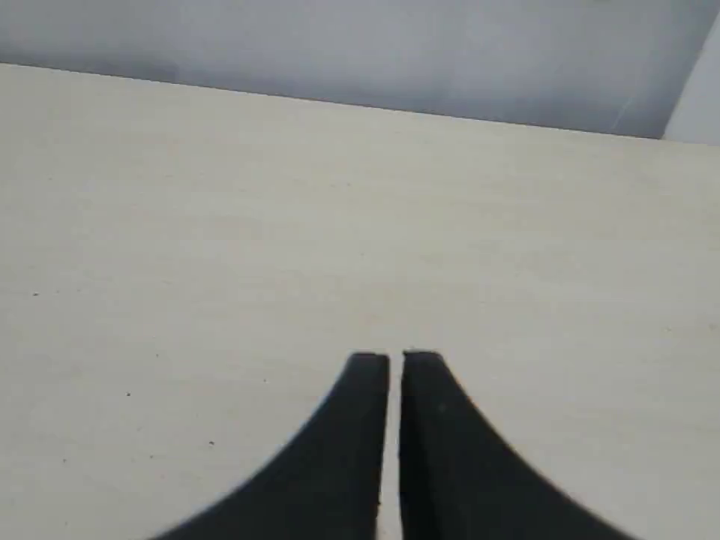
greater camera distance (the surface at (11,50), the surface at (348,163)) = The surface at (11,50).
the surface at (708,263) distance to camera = 0.498 meters.
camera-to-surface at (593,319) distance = 0.428 meters.
